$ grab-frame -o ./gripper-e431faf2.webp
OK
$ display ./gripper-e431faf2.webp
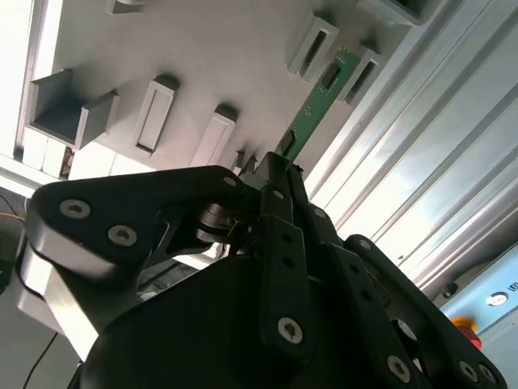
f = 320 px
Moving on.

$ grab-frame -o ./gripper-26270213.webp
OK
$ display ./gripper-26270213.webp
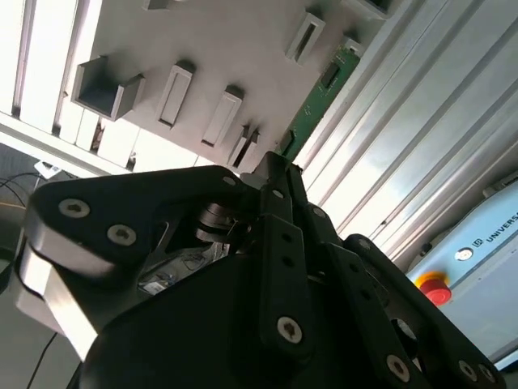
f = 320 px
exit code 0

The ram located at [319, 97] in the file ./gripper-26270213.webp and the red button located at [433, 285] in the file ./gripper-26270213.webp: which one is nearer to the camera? ram
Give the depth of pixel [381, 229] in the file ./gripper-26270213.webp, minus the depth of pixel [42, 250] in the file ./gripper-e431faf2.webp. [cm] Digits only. 30.2
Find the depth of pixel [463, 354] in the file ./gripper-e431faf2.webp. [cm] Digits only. 8.8
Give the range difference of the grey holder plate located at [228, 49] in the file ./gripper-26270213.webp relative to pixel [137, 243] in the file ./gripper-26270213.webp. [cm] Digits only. 19.6
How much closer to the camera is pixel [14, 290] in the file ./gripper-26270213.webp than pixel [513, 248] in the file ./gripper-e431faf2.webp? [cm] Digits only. 18.1
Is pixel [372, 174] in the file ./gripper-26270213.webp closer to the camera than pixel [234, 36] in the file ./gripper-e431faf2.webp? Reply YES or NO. NO
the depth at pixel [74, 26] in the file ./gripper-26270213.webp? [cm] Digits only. 27.3
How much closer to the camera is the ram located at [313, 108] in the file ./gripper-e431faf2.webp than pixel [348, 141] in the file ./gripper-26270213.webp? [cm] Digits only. 15.4
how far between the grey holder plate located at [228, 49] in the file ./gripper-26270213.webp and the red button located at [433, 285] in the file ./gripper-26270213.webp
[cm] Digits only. 31.3
